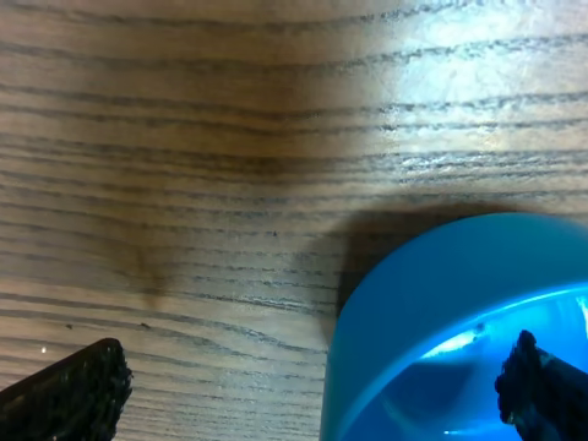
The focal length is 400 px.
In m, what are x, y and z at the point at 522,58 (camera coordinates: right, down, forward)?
(0.051, -0.036, 0.085)

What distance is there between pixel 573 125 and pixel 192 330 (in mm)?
112

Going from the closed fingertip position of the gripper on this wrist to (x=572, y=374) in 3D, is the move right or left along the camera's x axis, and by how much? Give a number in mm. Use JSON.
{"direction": "right", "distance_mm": 48}

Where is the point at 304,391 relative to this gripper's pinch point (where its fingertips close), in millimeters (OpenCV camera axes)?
(-3, 18, 26)

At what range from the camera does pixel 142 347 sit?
4.71 inches

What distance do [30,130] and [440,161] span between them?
0.100 metres

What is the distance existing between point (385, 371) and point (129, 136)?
3.11 inches

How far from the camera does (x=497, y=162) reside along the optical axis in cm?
9.3

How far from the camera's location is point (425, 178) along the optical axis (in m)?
0.096

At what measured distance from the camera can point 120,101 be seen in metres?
0.096

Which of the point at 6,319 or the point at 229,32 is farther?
the point at 6,319

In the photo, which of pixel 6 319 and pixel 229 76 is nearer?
pixel 229 76

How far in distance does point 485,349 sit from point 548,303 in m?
0.021

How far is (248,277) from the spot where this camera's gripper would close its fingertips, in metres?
0.029

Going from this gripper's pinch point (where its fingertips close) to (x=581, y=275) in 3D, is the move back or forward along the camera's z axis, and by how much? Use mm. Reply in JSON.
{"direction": "back", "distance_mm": 38}

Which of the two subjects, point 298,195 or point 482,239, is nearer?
point 482,239

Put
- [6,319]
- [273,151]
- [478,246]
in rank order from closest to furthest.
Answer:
[478,246], [273,151], [6,319]

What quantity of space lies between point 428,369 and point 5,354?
0.125 meters

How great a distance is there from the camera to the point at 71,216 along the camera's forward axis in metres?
0.107

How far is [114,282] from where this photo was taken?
11.3 centimetres

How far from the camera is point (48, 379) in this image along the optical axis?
0.244 feet

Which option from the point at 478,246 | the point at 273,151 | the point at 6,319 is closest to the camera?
the point at 478,246

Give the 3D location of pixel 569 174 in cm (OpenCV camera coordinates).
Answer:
(6.7, -1.1, 9.2)

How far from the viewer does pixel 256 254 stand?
106 millimetres

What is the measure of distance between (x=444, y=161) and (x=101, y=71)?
0.083 meters

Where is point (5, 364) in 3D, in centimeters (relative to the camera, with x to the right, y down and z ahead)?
(-8.7, 4.4, 12.6)

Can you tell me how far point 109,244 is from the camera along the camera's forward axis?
10.9cm
